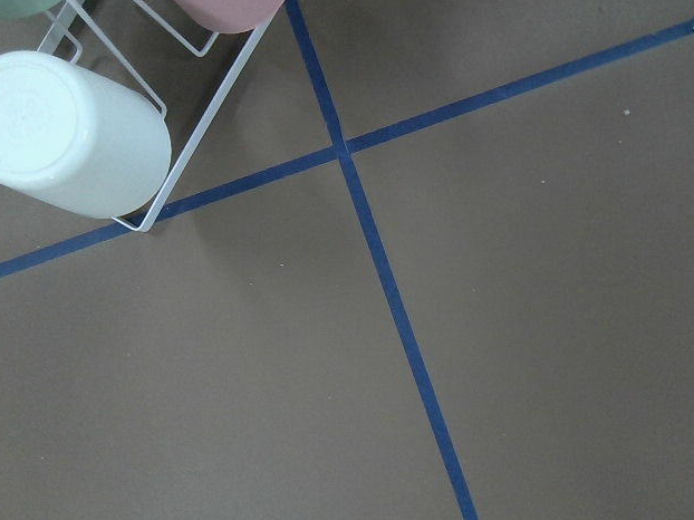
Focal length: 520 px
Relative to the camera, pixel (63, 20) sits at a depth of 37 cm.
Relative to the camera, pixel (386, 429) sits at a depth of 37 cm.
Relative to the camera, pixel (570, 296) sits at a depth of 37 cm.
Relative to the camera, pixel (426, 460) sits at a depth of 37 cm.
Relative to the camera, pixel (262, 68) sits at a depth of 37 cm.
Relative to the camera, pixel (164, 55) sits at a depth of 38 cm.
